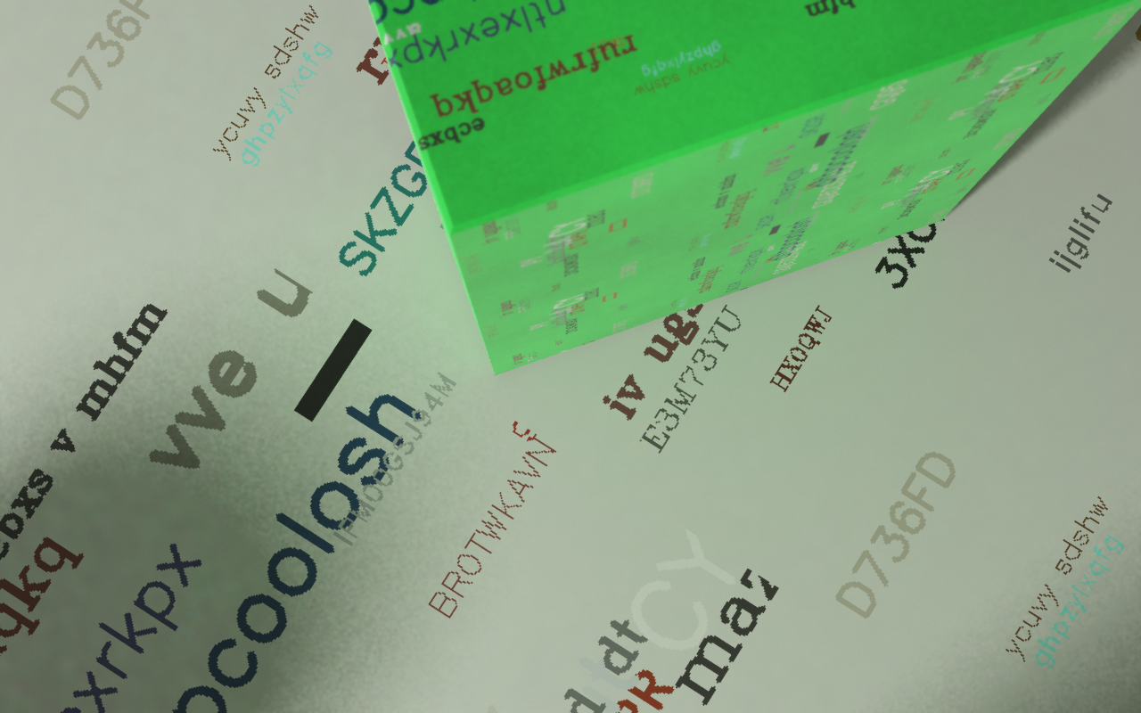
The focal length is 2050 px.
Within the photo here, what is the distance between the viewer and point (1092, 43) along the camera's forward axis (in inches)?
10.95

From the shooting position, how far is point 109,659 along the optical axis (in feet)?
1.308

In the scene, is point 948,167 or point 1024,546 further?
point 1024,546

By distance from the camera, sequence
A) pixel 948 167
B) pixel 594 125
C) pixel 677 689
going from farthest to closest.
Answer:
pixel 677 689 > pixel 948 167 > pixel 594 125

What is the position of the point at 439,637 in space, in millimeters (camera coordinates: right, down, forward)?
(-26, 55, 399)

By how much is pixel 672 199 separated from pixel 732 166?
12 mm

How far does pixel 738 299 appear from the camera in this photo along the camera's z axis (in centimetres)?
40.7

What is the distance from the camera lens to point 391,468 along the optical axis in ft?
1.323

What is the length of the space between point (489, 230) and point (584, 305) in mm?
93

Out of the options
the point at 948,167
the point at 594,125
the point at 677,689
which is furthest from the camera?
the point at 677,689

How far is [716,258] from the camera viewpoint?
0.352 meters

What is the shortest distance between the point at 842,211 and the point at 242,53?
0.134m

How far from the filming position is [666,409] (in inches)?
15.93

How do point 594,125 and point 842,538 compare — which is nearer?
point 594,125

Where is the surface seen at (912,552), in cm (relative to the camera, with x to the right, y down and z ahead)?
(6.7, 3.8, 40.1)

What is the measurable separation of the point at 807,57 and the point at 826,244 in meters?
0.129

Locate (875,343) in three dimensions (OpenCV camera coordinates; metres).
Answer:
(0.060, -0.003, 0.406)

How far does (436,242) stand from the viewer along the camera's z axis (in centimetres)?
40.9

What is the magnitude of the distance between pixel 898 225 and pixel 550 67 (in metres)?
0.152

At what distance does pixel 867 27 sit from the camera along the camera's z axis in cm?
25.8

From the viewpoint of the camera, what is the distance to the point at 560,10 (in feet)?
0.847

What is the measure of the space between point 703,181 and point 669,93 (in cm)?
2.4

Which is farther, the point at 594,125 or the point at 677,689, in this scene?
the point at 677,689
